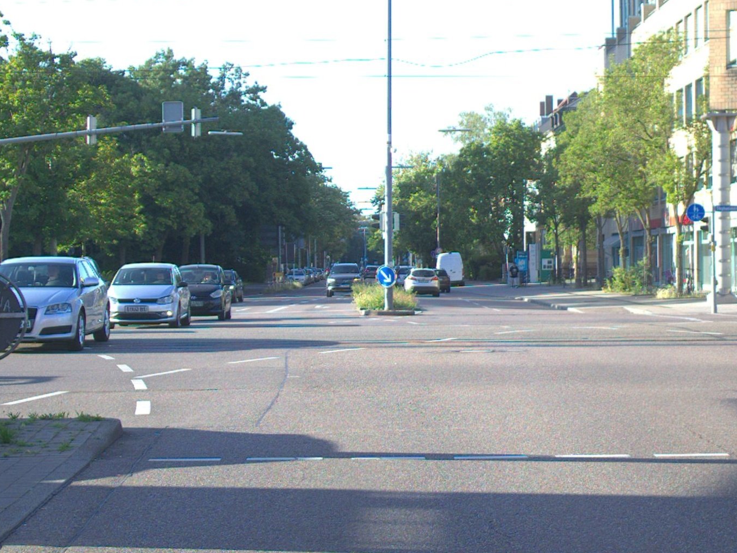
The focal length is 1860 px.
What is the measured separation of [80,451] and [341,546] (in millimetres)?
4355

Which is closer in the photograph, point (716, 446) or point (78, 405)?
point (716, 446)

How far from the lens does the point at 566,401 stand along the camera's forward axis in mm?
17117

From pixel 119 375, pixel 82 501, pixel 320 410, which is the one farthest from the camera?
pixel 119 375

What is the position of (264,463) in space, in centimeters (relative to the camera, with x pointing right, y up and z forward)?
(-72, -127, 1281)

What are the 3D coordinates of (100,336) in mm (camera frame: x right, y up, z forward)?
(-4121, -909, 28703)

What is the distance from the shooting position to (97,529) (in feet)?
32.3

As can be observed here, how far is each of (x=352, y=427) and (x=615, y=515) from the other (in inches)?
199

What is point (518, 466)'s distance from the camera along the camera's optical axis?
490 inches

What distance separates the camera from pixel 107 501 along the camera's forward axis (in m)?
11.0

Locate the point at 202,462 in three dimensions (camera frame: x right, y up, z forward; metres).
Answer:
(-1.14, -1.27, 12.80)

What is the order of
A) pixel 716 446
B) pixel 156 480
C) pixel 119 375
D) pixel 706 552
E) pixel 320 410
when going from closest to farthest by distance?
pixel 706 552
pixel 156 480
pixel 716 446
pixel 320 410
pixel 119 375

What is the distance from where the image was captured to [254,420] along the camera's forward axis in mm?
15755

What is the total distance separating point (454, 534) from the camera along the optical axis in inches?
384

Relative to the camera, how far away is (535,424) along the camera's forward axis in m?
15.1

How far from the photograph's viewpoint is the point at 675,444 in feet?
44.7

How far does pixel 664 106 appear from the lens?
252 ft

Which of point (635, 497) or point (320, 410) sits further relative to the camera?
point (320, 410)

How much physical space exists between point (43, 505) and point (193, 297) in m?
30.4

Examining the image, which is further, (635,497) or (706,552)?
(635,497)

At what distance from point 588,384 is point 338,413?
3.69 metres

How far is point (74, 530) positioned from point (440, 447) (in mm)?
4095

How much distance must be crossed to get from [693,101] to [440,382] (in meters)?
61.6
